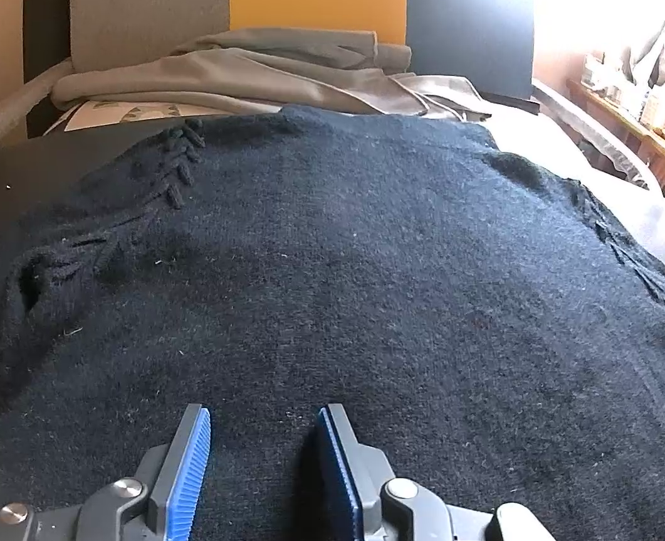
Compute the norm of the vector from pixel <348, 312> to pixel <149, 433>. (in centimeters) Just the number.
8.8
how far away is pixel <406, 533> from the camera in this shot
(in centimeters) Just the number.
6.3
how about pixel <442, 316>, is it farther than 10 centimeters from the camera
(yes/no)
Yes.
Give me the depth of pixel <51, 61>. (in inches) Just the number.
25.6
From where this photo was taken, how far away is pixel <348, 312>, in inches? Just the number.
6.1
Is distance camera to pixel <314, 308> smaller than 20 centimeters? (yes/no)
Yes.
